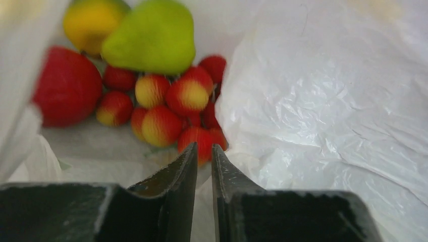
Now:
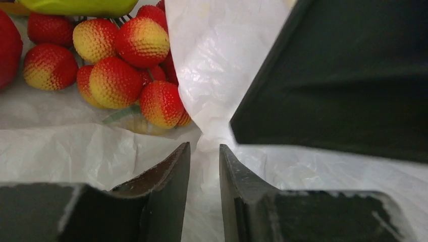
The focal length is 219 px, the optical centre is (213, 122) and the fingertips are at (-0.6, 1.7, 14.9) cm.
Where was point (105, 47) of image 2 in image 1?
[158, 97]
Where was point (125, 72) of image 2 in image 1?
[170, 118]
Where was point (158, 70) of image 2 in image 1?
[196, 118]
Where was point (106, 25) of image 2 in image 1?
[161, 81]
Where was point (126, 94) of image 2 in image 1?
[168, 134]
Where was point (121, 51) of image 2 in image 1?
[169, 102]
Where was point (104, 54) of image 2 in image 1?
[156, 103]
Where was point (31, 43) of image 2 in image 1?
[105, 89]
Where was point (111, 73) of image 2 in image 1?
[159, 118]
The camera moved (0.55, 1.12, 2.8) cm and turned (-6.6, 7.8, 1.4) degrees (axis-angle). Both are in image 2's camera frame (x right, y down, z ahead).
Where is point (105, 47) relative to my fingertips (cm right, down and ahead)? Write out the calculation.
In image 1: (158, 97)
Lens distortion: small
With the camera's turn undone = (158, 97) rotated by (6.6, -7.8, -1.4) degrees = (122, 71)
Shift in y = 71 - 47 = 24 px
Pixels from centre = 71 - 122 = -51 px
Depth = (focal length × move down - pixels from centre × move ahead) / shift = (219 × 1.12 - (-51) × 2.8) / 24 = (245.28 - (-142.8)) / 24 = 388.08 / 24 = 16.2 cm
Right of the camera = (x - centre x) × depth / focal length = (105 - 213) × 16.2 / 219 = -8.0 cm
Down from the camera = (y - centre y) × depth / focal length = (47 - 122) × 16.2 / 219 = -5.5 cm
From the fingertips = (right, down, depth) - fingertips = (-8.0, -5.5, 16.2) - (-0.6, 1.7, 14.9) = (-7.4, -7.2, 1.3) cm
Between the fingers? no
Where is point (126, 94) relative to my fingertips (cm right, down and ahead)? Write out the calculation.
In image 1: (168, 134)
Lens distortion: small
With the camera's turn undone = (168, 134) rotated by (6.6, -7.8, -1.4) degrees = (136, 110)
Shift in y = 110 - 94 = 16 px
Pixels from centre = 110 - 122 = -12 px
Depth = (focal length × move down - pixels from centre × move ahead) / shift = (219 × 1.12 - (-12) × 2.8) / 16 = (245.28 - (-33.6)) / 16 = 278.88 / 16 = 17.4 cm
Right of the camera = (x - centre x) × depth / focal length = (126 - 213) × 17.4 / 219 = -6.9 cm
Down from the camera = (y - centre y) × depth / focal length = (94 - 122) × 17.4 / 219 = -2.2 cm
From the fingertips = (right, down, depth) - fingertips = (-6.9, -2.2, 17.4) - (-0.6, 1.7, 14.9) = (-6.3, -3.9, 2.5) cm
Between the fingers? no
